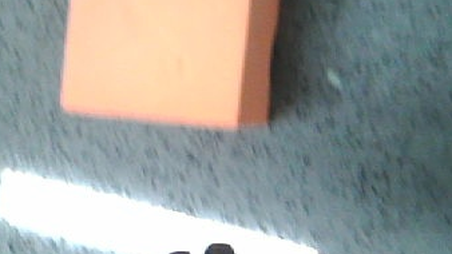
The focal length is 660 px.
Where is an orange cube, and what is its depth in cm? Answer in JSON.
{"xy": [173, 6], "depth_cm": 20.5}
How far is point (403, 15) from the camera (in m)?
0.25
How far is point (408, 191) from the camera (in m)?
0.24
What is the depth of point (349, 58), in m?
0.25
